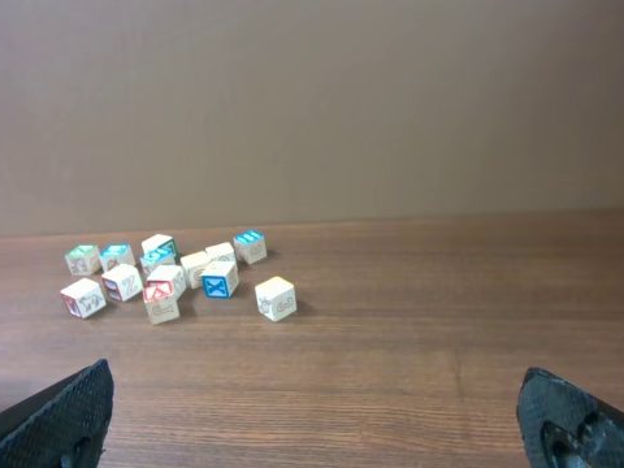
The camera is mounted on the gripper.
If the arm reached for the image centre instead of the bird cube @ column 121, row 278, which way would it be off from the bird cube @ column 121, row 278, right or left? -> right
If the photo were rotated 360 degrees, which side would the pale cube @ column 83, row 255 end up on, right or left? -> left
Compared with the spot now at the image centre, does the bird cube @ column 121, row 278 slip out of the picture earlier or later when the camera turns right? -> earlier
